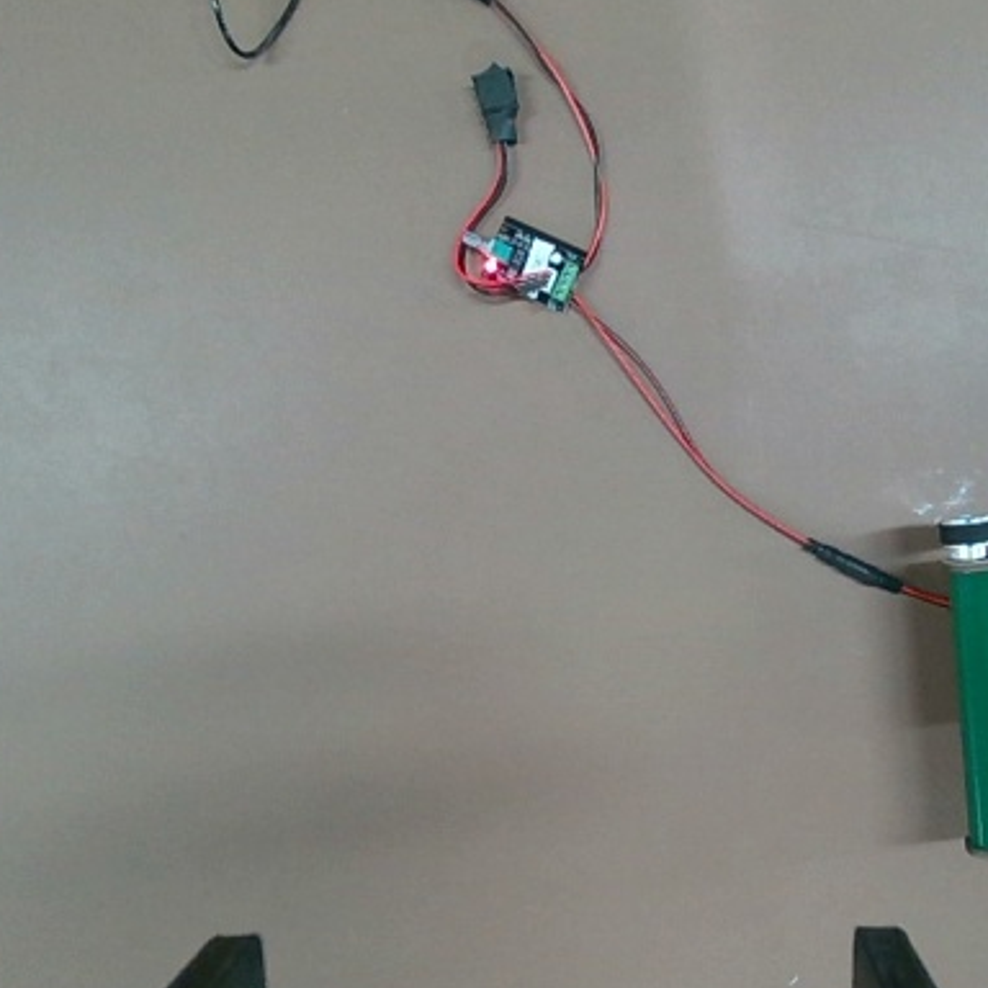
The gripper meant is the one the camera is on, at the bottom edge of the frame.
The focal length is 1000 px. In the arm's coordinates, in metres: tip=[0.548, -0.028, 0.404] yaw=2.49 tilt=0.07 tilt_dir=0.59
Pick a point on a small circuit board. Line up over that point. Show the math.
Small circuit board: at (536, 258)
Going straight down, the gripper lands at: (627, 573)
Gap right in the image ≈ -0.046 m
Gap up in the image ≈ 0.174 m
Image right, in the arm's axes = (cos(yaw), sin(yaw)) = (cos(2.49), sin(2.49)) = (-0.795, 0.606)
Image up, in the arm's axes = (-sin(yaw), cos(yaw)) = (-0.606, -0.795)
Move = gap right × image right + gap up × image up = -0.046 × (-0.795, 0.606) + 0.174 × (-0.606, -0.795) = (-0.069, -0.166) m
Goal = tip + move = (0.548, -0.028) + (-0.069, -0.166) = (0.479, -0.194) m
Length of the move = √((-0.069)² + (-0.166)²) = 0.180 m
Lined up before moving (within 0.02 m)? 0.180 ≥ 0.02, so no
